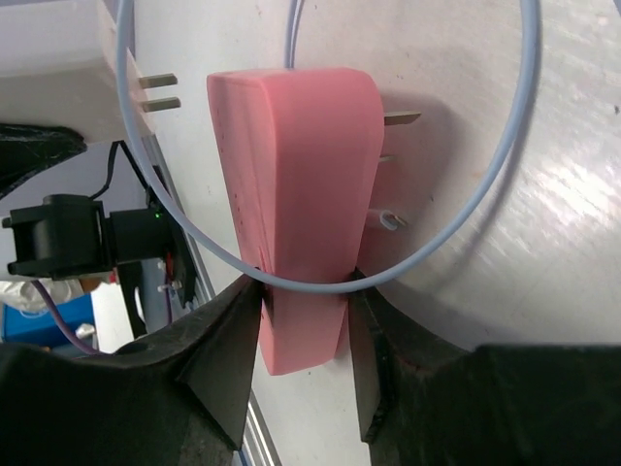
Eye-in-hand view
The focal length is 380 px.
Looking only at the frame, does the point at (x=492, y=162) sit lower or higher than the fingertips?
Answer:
higher
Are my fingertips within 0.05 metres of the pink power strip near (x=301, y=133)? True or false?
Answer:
false
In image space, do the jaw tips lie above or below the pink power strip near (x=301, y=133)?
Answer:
below
